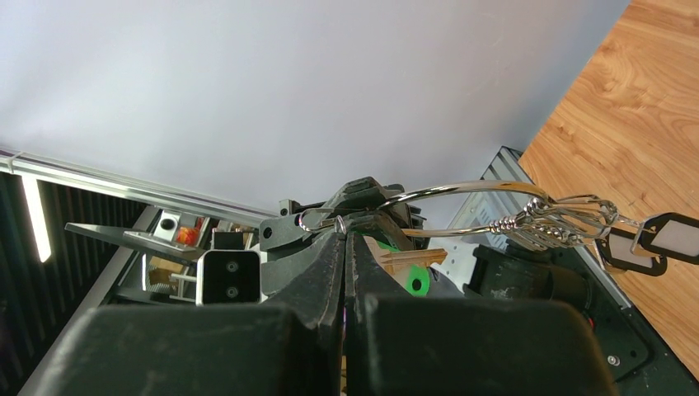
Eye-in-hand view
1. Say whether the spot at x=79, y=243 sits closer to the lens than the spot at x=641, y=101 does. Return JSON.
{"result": false}
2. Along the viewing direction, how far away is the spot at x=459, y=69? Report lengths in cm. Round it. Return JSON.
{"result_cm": 58}
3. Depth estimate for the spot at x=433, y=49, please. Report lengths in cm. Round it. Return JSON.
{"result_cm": 56}
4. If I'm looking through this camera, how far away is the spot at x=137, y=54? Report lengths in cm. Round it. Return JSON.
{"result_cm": 55}
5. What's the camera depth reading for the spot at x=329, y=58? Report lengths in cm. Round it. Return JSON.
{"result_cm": 57}
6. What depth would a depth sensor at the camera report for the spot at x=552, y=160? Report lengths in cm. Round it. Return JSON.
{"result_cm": 54}
